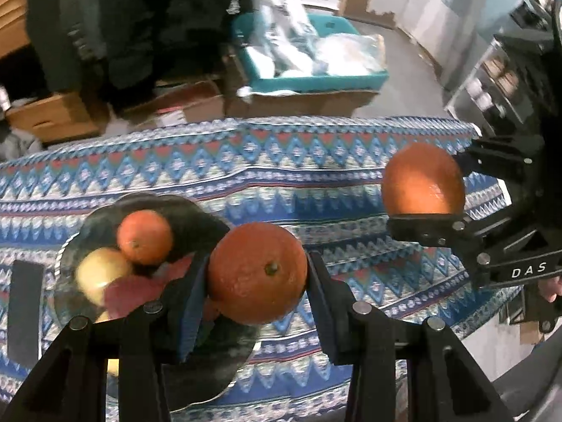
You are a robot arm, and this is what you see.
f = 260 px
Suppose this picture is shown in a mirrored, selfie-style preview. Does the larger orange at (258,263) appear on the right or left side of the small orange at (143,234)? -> left
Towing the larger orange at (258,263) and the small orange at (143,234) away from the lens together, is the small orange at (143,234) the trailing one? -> no
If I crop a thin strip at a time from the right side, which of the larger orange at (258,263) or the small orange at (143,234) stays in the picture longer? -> the small orange
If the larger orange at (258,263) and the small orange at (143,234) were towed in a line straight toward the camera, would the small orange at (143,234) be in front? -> no
